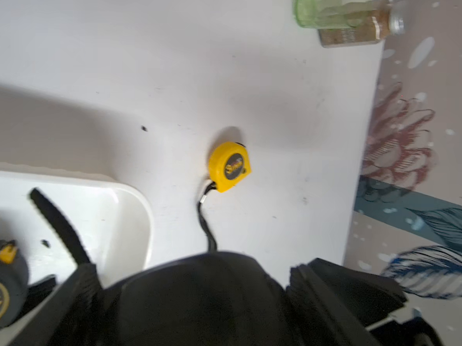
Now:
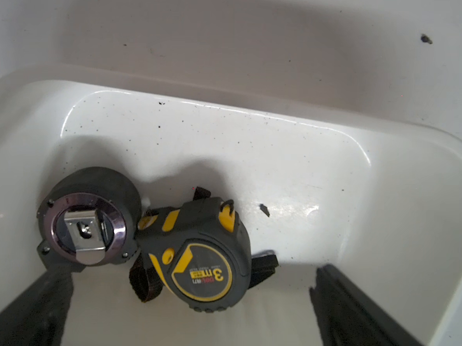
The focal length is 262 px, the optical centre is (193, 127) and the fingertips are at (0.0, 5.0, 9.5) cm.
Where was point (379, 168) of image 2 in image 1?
[122, 203]
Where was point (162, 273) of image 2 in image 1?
out of view
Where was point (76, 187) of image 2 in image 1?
out of view
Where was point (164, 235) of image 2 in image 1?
out of view
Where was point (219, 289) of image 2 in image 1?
out of view
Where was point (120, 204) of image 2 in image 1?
out of view
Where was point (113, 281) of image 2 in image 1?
out of view
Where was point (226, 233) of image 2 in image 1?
[3, 265]
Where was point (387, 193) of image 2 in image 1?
[126, 218]
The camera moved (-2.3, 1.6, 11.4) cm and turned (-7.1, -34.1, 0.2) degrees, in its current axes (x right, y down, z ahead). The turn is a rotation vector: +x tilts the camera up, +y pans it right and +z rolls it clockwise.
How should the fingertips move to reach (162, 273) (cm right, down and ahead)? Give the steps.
In image 1: out of view, so can't triangulate
Depth by eye ≈ 15.6 cm
Right of the camera ≈ -1.8 cm
Down from the camera ≈ 8.1 cm
From the fingertips = (right, down, depth) - fingertips = (-1.8, 8.1, 15.6) - (0.0, 5.0, 9.5) = (-1.8, 3.1, 6.1) cm
Between the fingers? no
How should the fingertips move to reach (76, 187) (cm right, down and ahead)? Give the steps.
In image 1: out of view, so can't triangulate
Depth by eye ≈ 15.1 cm
Right of the camera ≈ -6.7 cm
Down from the camera ≈ 3.3 cm
From the fingertips = (right, down, depth) - fingertips = (-6.7, 3.3, 15.1) - (0.0, 5.0, 9.5) = (-6.7, -1.7, 5.6) cm
Between the fingers? no
